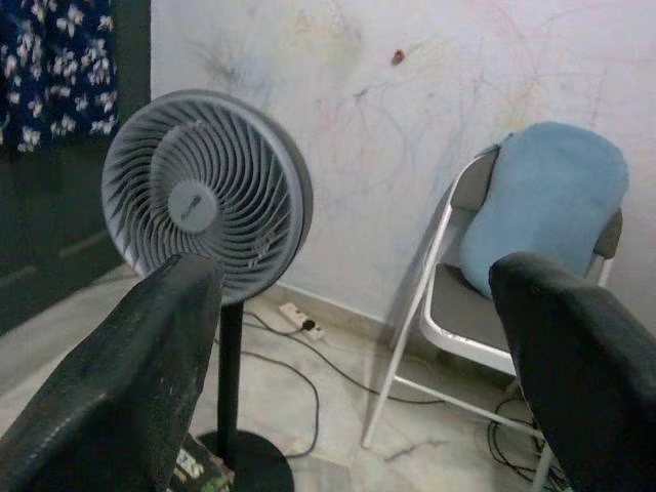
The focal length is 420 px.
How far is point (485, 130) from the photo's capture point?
3.357 feet

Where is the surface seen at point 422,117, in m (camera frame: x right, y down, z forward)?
(0.245, -0.319, 1.056)

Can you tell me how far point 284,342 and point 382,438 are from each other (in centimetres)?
37.8

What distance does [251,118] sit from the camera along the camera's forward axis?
45.8cm

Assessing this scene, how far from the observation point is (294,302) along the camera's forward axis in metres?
1.34

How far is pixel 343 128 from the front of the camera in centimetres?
112.1

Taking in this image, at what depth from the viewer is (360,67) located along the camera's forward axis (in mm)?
1057

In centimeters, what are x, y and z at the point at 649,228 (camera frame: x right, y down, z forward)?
(76.7, -3.7, 98.6)

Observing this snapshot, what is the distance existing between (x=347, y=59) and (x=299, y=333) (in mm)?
776

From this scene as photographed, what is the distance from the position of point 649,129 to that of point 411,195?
1.785ft

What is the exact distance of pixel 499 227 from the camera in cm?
94.7

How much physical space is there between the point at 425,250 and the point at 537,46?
0.56 m

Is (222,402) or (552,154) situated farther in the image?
(552,154)

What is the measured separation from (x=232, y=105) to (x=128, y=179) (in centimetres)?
16.0

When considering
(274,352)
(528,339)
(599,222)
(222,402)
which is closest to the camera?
(528,339)

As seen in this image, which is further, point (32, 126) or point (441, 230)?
point (441, 230)

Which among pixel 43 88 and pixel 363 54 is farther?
pixel 363 54

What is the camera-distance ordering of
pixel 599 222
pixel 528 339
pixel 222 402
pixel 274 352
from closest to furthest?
1. pixel 528 339
2. pixel 222 402
3. pixel 599 222
4. pixel 274 352

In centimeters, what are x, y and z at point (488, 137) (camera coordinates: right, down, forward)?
(40.0, -26.1, 102.7)

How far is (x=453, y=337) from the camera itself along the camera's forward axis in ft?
2.65

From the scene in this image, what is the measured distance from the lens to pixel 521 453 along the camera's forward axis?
3.379 feet

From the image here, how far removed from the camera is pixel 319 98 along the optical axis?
3.648 feet

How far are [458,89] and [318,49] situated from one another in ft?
1.21
